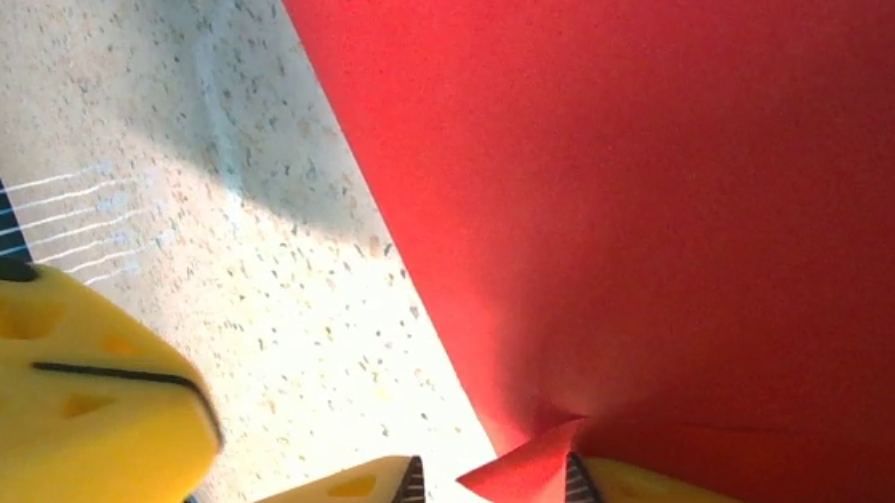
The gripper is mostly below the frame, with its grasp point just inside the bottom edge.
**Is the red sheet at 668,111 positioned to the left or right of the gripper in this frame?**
Right

